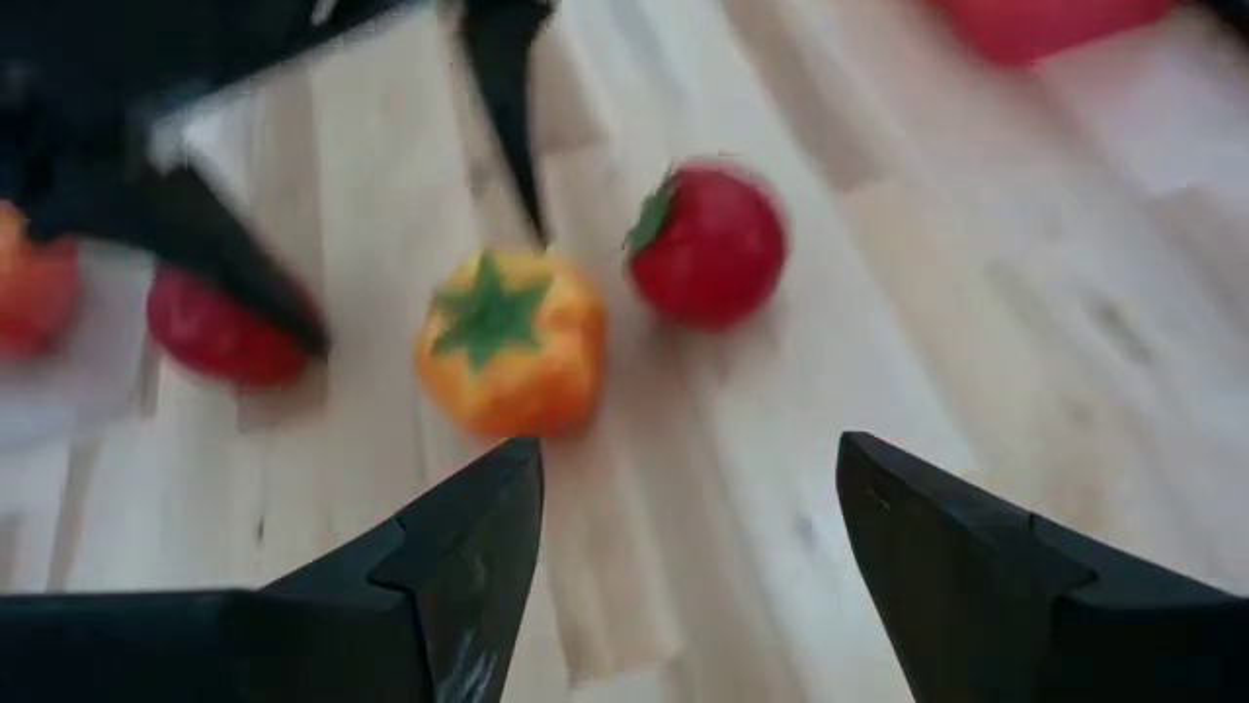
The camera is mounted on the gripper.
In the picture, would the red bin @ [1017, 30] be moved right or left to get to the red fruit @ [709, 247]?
left
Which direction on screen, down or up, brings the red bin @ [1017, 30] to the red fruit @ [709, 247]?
down
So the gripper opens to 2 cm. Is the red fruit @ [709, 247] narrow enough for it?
No.
